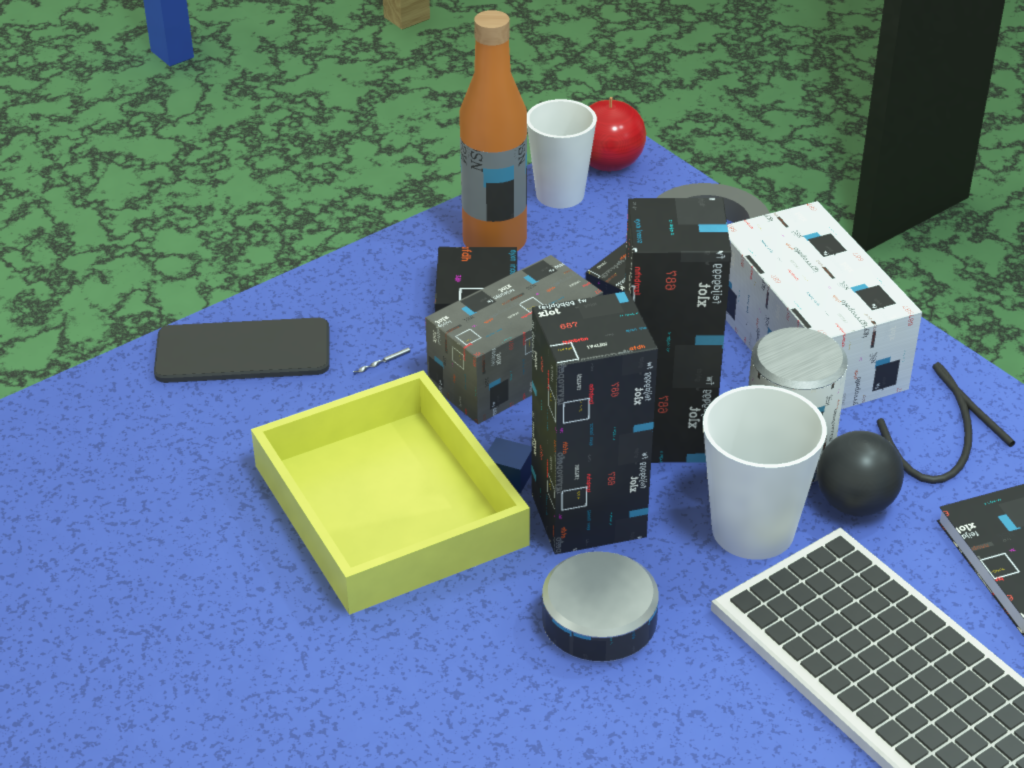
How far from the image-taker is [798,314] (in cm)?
154.0

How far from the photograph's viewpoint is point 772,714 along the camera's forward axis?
133.2 cm

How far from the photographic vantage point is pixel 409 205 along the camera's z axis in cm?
322.1

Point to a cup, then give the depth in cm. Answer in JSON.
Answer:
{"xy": [560, 150], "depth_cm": 174.8}

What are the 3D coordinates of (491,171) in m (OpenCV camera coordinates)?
(-0.018, -0.189, 1.681)

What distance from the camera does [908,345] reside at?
156.2cm

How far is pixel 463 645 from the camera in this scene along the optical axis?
1.38 metres

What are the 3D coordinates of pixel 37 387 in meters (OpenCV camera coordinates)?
(-0.403, 0.003, 1.605)

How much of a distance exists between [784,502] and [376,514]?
31.9 cm

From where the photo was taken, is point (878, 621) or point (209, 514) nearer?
point (878, 621)

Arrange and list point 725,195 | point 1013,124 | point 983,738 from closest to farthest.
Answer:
point 983,738
point 725,195
point 1013,124

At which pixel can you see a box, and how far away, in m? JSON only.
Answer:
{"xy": [592, 420], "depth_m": 1.370}

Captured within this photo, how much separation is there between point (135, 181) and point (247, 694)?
206.7 cm

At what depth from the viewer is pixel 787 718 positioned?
1.33m

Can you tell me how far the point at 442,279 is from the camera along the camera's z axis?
1672mm

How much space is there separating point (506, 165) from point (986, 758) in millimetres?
683

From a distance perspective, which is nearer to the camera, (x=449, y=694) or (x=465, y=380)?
(x=449, y=694)

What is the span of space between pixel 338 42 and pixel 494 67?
2.07 meters

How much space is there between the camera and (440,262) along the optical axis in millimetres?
1691
